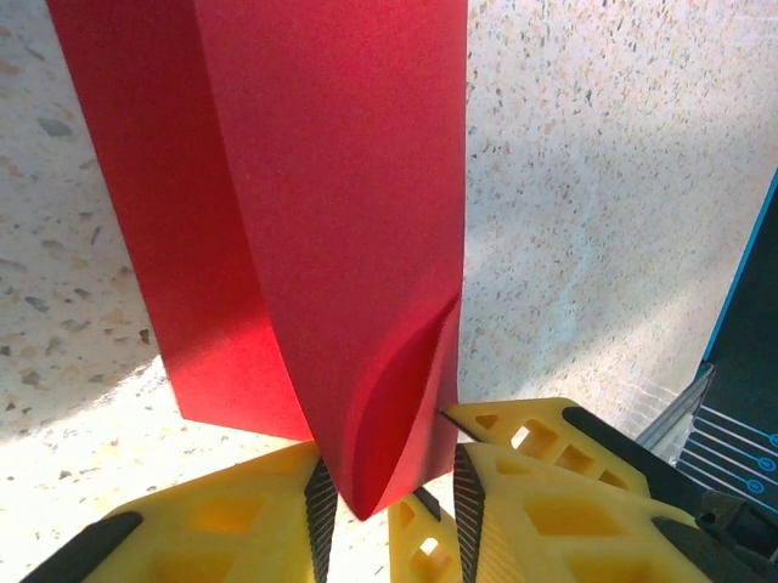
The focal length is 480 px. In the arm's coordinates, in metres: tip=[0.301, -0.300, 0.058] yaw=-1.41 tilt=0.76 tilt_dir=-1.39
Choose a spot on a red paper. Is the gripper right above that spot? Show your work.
Red paper: pixel (280, 140)
Going straight down, the gripper lands at: (306, 391)
Gap right in the image ≈ 0.003 m
Gap up in the image ≈ 0.057 m
Image right, in the arm's axes = (cos(yaw), sin(yaw)) = (cos(-1.41), sin(-1.41)) = (0.160, -0.987)
Image up, in the arm's axes = (-sin(yaw), cos(yaw)) = (0.987, 0.160)
Move = gap right × image right + gap up × image up = 0.003 × (0.160, -0.987) + 0.057 × (0.987, 0.160) = (0.057, 0.006) m
Target = tip + move = (0.301, -0.300) + (0.057, 0.006) = (0.358, -0.294) m
Length of the move = √(0.057² + 0.006²) = 0.057 m
Lined up (within 0.02 m)? 0.057 ≥ 0.02, so no
